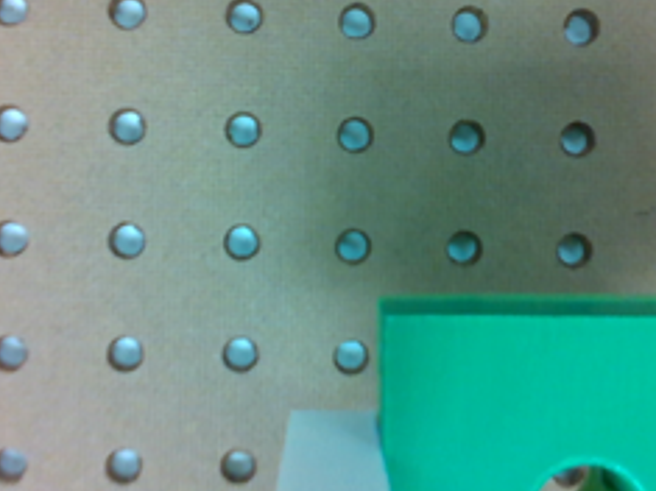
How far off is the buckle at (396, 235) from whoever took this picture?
no buckle in this image
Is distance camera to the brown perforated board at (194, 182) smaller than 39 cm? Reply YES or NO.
YES
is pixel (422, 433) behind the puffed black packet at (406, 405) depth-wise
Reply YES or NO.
no puffed black packet visible
